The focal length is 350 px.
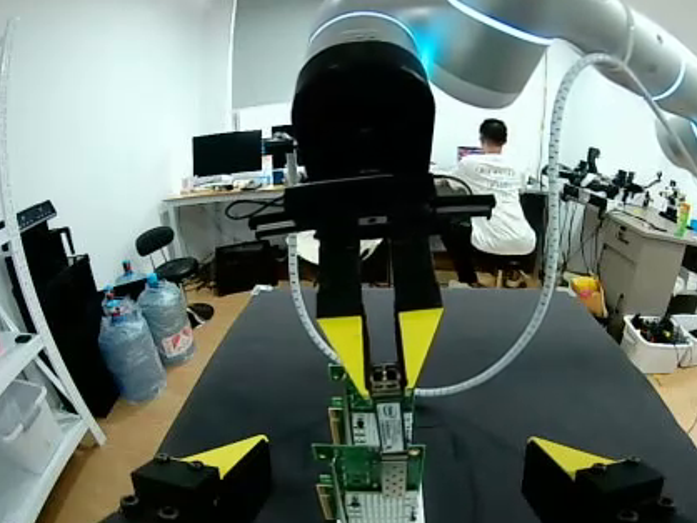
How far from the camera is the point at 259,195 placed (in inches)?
93.89

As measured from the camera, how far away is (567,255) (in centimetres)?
219.9

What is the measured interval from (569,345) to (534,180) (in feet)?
7.591

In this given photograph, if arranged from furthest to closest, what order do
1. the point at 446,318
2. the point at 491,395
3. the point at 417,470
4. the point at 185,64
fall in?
the point at 185,64
the point at 446,318
the point at 491,395
the point at 417,470

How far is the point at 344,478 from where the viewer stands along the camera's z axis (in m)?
0.185

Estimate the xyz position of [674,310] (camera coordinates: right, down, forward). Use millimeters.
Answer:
(2082, 227, 1519)

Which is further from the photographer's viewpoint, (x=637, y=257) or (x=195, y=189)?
(x=195, y=189)

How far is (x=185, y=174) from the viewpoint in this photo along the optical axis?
2.824 metres

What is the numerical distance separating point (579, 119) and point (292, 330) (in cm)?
314.2

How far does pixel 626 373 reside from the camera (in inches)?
15.54

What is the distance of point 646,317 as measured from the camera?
4.731ft

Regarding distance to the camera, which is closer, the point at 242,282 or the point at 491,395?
the point at 491,395

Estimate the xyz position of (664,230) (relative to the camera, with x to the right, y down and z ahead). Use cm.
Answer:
(177.9, -26.7, 140.6)

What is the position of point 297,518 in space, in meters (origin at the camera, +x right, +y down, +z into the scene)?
(-0.056, 0.233, 0.259)

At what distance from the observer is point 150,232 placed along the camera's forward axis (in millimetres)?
2055

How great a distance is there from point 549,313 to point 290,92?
2.967m

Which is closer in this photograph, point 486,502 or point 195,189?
point 486,502

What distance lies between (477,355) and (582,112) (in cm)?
306.2

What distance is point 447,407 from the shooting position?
0.389 metres

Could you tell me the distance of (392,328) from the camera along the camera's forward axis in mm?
566

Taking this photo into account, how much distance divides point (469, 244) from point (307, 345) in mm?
1873

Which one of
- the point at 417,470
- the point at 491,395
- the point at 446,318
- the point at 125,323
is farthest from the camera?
the point at 125,323

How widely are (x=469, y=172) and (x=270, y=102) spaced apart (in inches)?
76.00
